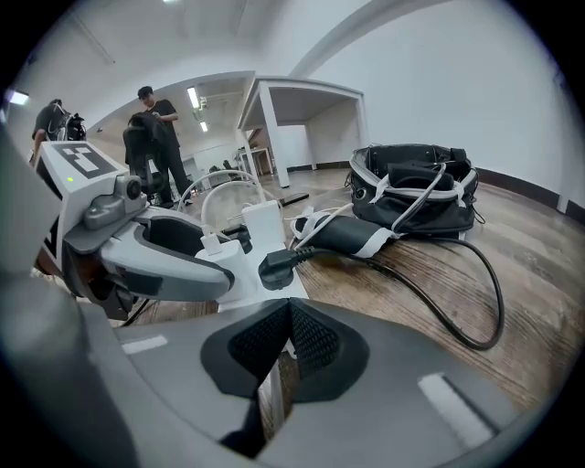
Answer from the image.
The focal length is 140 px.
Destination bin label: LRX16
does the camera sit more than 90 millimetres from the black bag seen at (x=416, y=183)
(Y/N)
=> Y
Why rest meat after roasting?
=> Resting lets the juices settle so the meat stays moist when cut.
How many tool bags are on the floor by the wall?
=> One
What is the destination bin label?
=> The destination bin label is LRX16.
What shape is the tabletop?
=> Rectangular
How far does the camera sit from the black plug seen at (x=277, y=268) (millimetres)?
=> roughly 135 millimetres
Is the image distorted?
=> Yes, it has a wide fisheye distortion with dark corners.
